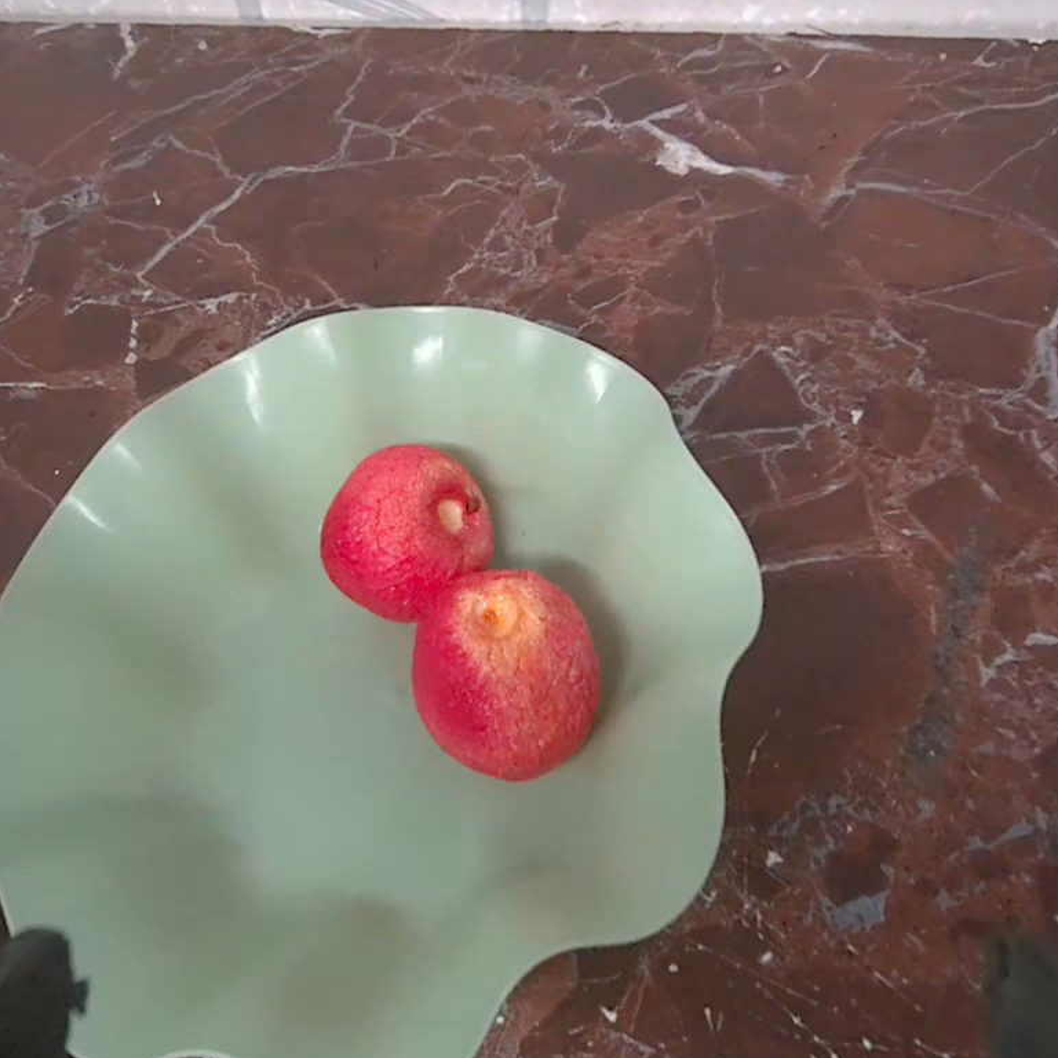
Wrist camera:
Question: Should the operator aim the camera further right or left to push the bowl @ (x=306, y=898) out of the frame sooner?
Answer: right

Question: Photographed from the same distance, which would take up more pixels in the image, the red apple @ (x=509, y=681) or the bowl @ (x=306, y=898)?
Answer: the bowl

Question: Is the bowl @ (x=306, y=898) less likely than the red apple @ (x=509, y=681) to fit entirely within the robot hand?
Answer: yes

